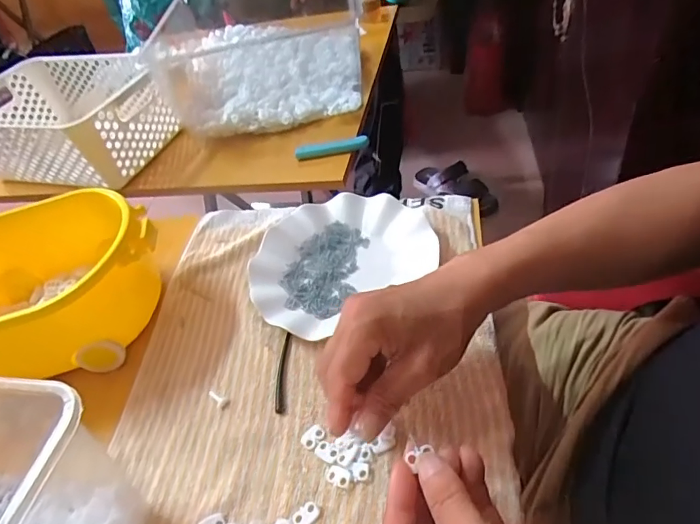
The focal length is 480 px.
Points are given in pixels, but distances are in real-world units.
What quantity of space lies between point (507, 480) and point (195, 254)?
0.391 m

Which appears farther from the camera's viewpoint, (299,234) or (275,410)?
(299,234)

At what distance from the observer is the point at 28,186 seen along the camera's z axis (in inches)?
28.96

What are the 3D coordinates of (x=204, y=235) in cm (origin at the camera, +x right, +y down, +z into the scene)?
(-17.5, -3.2, 58.7)

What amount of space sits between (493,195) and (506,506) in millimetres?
1077

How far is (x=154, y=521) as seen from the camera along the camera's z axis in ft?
1.169

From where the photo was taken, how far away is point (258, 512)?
34.5cm

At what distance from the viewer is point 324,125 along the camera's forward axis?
701 mm

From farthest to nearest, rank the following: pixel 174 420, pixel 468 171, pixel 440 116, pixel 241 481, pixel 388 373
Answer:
pixel 440 116
pixel 468 171
pixel 174 420
pixel 241 481
pixel 388 373

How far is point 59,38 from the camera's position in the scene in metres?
2.383

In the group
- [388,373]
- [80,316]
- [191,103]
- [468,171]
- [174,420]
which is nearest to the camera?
[388,373]

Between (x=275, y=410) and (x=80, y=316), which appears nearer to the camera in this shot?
(x=275, y=410)

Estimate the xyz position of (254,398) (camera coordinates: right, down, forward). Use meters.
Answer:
(-0.080, 0.114, 0.411)

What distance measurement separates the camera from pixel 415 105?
1647 mm

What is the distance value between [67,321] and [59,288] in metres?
0.097

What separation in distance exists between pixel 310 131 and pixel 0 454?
1.688 feet

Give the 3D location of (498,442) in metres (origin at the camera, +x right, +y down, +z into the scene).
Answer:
(0.108, 0.130, 0.349)

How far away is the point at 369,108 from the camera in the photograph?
107.3 centimetres

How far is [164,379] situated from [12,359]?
12.8 centimetres

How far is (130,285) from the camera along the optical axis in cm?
48.8

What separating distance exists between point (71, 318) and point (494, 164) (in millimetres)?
1186

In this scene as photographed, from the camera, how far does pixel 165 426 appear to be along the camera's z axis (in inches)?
16.15

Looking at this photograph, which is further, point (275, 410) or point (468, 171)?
point (468, 171)
